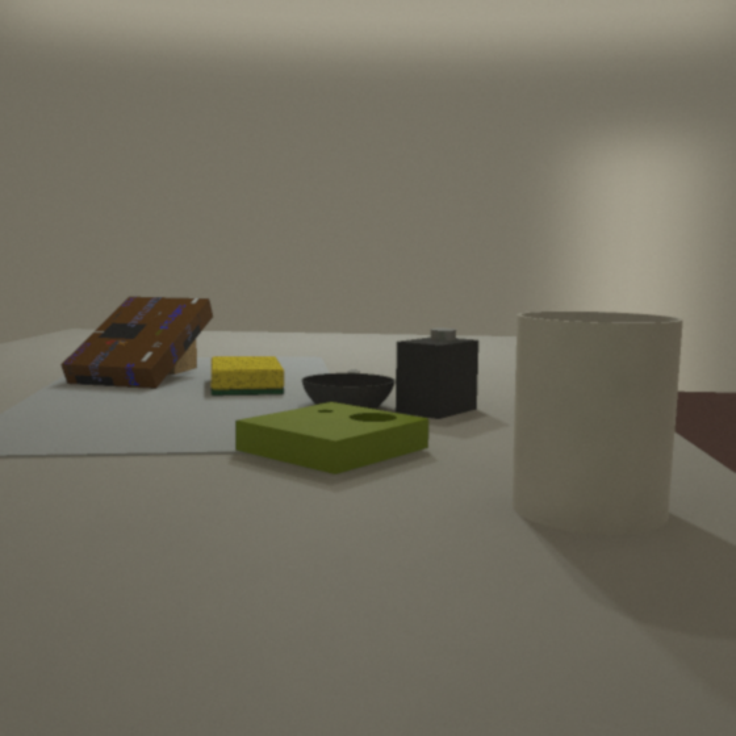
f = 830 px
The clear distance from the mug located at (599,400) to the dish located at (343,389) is 0.21m.
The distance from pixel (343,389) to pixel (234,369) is 0.14m.
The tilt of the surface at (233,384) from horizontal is 88 degrees.
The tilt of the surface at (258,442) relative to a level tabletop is 90 degrees.
